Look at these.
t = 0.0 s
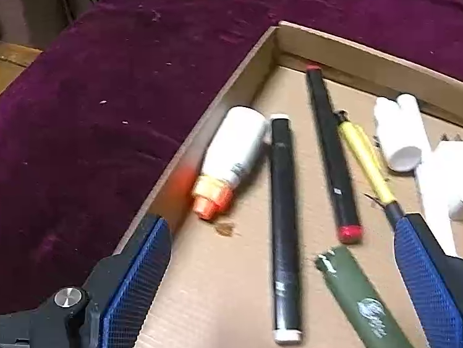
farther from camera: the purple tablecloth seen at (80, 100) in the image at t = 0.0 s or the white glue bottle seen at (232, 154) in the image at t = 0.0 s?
purple tablecloth

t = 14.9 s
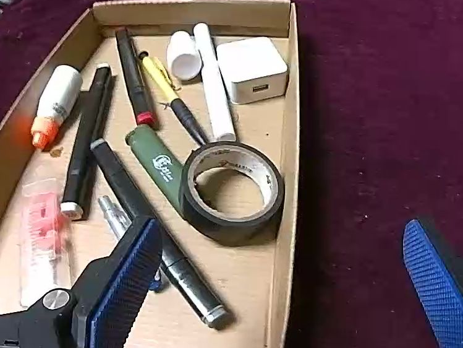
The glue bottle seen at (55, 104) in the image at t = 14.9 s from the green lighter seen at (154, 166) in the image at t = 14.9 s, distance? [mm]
104

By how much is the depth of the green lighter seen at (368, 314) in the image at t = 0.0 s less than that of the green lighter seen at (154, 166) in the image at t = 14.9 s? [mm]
58

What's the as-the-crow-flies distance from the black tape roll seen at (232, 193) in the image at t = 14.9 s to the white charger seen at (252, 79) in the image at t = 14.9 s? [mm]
86

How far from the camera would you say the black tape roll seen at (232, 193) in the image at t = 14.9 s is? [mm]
228

